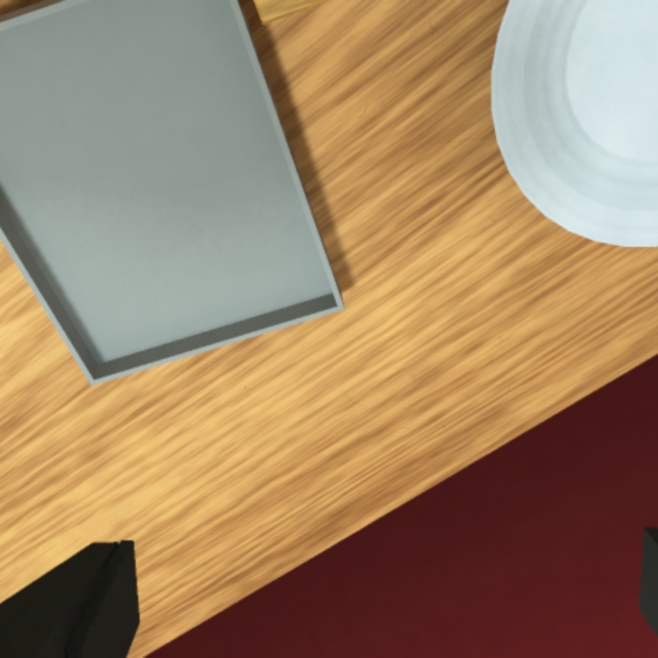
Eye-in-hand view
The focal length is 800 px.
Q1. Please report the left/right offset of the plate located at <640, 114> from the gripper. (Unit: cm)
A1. 16.3 to the right

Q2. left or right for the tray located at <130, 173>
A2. left

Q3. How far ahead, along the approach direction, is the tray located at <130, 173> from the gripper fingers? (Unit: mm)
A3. 316

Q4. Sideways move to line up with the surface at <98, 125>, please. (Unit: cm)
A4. 12.7 to the left

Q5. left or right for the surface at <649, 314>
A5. right

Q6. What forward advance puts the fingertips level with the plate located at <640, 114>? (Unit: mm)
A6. 328

